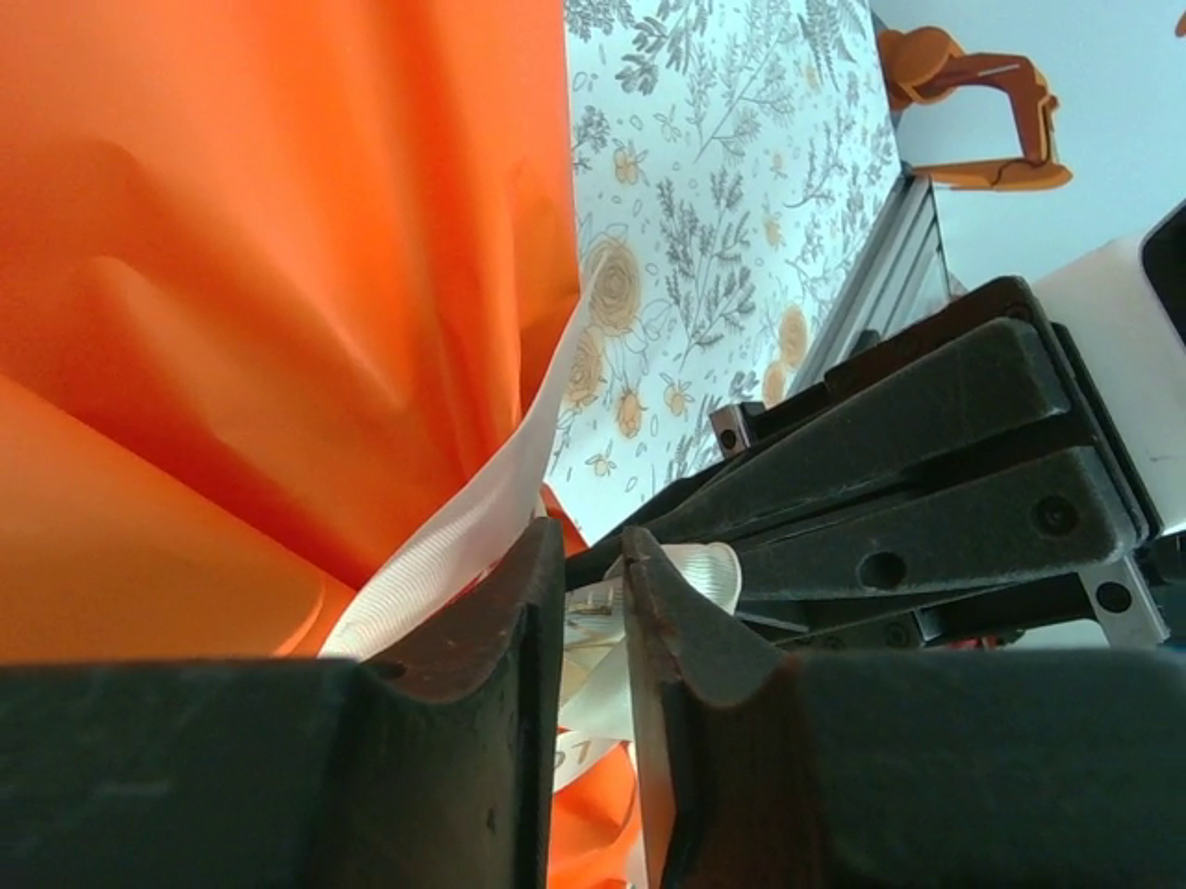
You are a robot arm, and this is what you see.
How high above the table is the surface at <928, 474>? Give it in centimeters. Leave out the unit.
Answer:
15.2
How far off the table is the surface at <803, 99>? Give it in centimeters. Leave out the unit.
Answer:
0.0
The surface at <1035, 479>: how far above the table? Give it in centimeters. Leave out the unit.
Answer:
17.1
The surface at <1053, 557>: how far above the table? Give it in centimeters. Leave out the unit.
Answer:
17.5
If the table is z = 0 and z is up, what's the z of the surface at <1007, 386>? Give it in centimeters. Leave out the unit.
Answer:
16.5
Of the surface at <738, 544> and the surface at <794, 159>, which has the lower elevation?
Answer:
surface at <794, 159>
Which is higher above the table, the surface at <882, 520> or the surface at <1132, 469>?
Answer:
surface at <1132, 469>
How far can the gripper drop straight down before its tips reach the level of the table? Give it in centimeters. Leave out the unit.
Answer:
9.9
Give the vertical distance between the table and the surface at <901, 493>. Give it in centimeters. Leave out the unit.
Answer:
14.7
